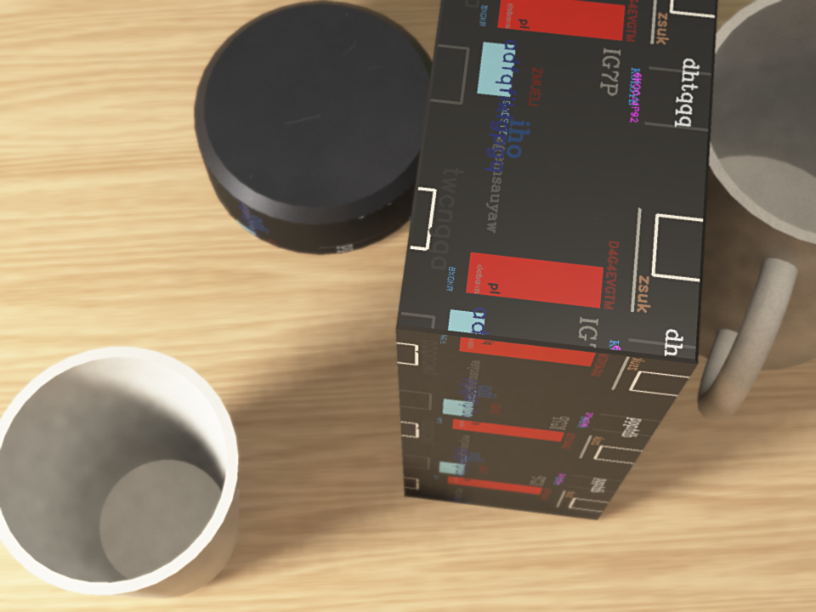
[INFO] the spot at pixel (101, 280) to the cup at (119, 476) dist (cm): 7.2
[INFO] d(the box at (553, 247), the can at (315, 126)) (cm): 17.8
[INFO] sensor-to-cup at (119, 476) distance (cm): 43.6
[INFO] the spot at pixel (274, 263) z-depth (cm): 46.8
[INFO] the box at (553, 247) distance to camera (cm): 28.7
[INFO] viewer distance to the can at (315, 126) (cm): 44.7
